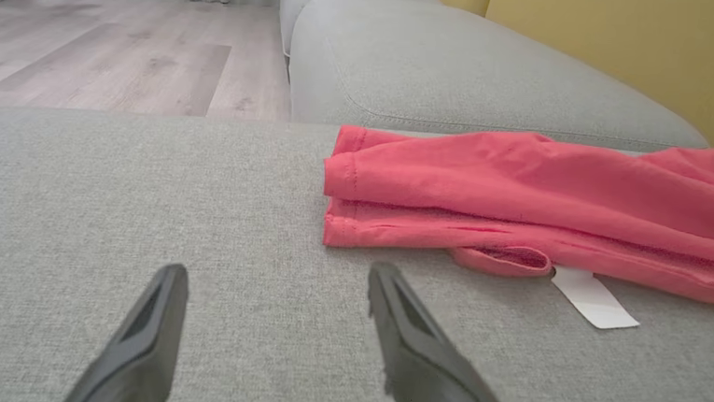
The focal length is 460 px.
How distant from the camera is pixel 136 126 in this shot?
35.6 cm

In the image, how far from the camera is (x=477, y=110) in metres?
0.644

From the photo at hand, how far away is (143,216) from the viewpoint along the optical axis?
0.237 m

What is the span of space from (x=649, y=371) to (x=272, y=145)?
0.861 ft

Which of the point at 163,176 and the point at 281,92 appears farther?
the point at 281,92

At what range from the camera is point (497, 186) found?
0.269m

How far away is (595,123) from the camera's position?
67.8 centimetres

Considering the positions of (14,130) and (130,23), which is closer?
(14,130)

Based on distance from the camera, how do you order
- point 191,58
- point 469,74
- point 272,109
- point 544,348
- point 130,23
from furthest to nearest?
1. point 130,23
2. point 191,58
3. point 272,109
4. point 469,74
5. point 544,348

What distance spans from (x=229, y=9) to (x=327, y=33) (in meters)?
2.472

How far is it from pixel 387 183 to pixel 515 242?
0.225ft

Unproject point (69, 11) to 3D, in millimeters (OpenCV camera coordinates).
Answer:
(-1658, -1116, 2501)

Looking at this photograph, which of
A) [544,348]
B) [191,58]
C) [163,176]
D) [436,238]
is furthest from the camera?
[191,58]

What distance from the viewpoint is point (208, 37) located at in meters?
2.321

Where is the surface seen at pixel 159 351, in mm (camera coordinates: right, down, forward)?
(-35, 27, 76)

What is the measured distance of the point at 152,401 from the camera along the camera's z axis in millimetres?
75

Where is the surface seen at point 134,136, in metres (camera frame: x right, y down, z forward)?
(-0.170, -0.050, 0.335)

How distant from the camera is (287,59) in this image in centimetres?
175.7

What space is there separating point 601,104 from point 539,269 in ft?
1.898

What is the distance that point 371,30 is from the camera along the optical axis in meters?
0.972

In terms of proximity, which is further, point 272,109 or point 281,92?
point 281,92

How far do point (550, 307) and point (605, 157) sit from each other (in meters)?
0.118

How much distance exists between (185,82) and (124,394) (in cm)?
174.9
